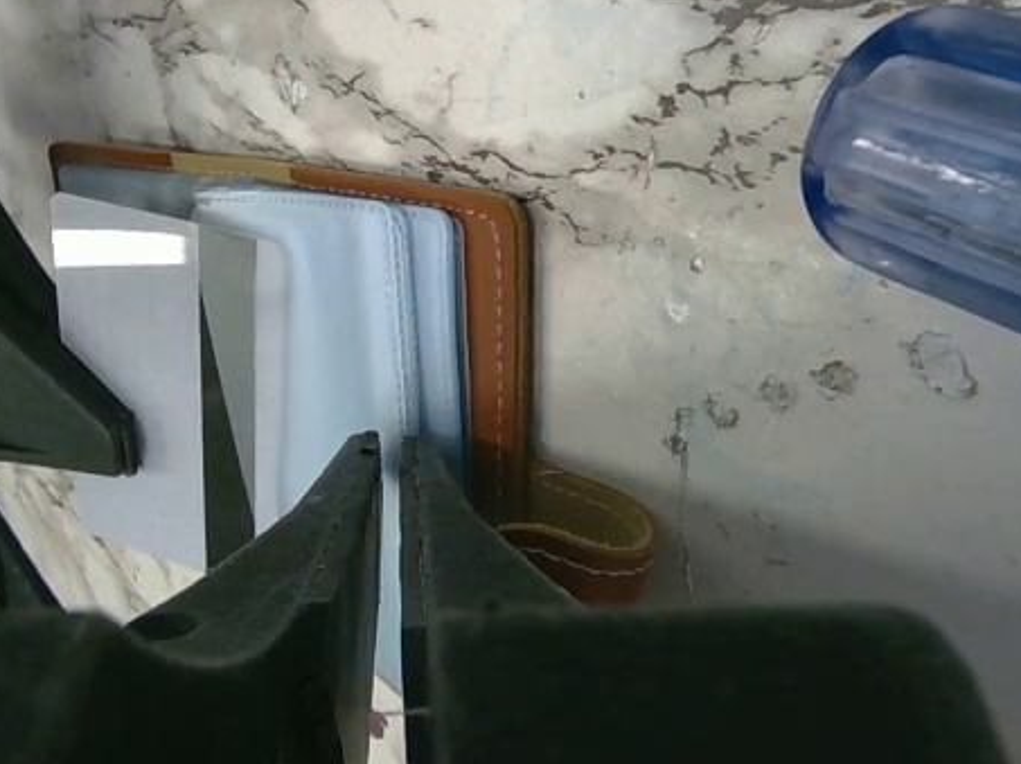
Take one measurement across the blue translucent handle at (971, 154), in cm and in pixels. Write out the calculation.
Real size ≈ 2.5 cm
Opposite edges: (971, 7), (971, 309)
Size in pixels = 309 − 7 = 302 px
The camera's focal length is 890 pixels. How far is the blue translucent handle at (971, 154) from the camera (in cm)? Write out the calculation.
Depth = focal length × real size ÷ size in pixels = 890 × 2.5 ÷ 302 = 7.4 cm
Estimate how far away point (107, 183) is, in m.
0.22
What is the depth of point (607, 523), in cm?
13.0
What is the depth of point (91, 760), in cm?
4.2
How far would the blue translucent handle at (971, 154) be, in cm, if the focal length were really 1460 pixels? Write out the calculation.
Depth = focal length × real size ÷ size in pixels = 1460 × 2.5 ÷ 302 = 12.1 cm
